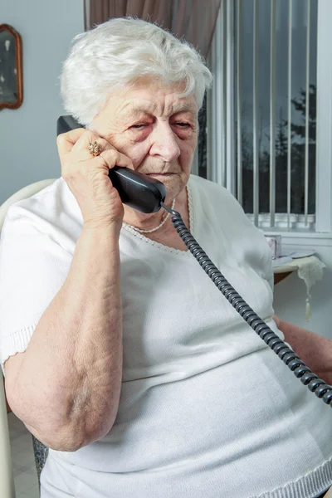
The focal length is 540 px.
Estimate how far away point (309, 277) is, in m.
2.656
